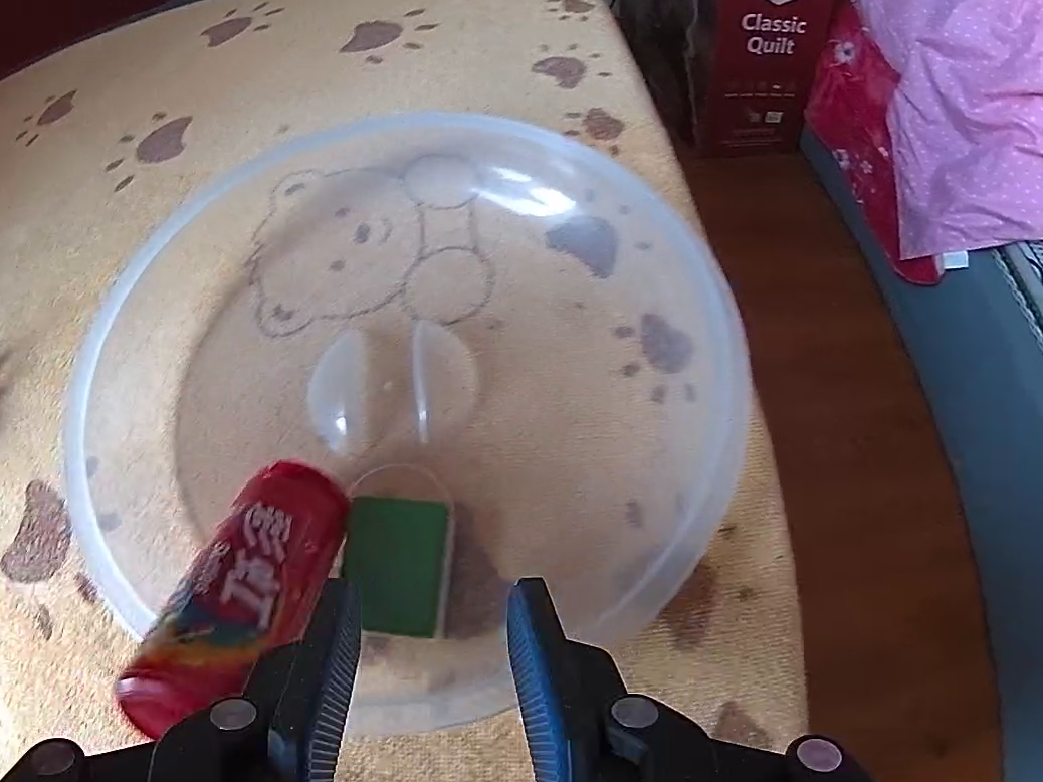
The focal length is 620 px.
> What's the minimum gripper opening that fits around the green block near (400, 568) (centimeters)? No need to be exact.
3 cm
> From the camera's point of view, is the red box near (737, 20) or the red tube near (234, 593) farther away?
The red box
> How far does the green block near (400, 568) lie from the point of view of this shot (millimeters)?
168 mm
